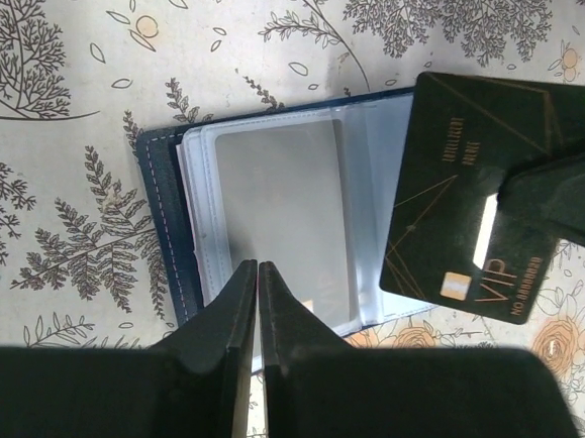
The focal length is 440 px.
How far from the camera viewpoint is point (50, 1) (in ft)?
0.433

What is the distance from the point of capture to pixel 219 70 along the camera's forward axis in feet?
0.517

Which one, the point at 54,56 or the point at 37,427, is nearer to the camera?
the point at 37,427

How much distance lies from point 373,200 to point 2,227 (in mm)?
138

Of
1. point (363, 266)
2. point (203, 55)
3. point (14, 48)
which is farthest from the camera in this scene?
point (363, 266)

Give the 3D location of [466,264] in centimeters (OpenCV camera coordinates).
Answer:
(6.1, 1.6, 15.8)

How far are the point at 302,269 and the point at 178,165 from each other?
0.211 ft

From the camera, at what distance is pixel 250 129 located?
0.154m

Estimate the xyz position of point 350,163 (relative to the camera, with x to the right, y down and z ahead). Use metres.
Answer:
(0.023, -0.022, 0.177)

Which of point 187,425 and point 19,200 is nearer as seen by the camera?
point 187,425

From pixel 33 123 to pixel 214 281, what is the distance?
0.081m

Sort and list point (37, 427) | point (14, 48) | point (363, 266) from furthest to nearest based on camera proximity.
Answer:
point (363, 266) → point (14, 48) → point (37, 427)

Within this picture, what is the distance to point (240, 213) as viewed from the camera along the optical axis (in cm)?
15.7

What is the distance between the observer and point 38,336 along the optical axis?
0.482 ft

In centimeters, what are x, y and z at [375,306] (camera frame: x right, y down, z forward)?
(3.7, 3.9, 19.9)

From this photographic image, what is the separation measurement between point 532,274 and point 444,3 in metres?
0.121

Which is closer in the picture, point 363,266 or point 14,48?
point 14,48

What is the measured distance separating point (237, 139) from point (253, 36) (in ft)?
0.136

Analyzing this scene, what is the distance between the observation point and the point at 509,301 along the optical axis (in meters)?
0.159

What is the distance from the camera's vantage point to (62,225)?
5.67 inches

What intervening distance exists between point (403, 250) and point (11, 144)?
0.140 meters

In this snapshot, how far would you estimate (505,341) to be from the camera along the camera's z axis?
24.4 centimetres

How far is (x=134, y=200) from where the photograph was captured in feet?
0.502
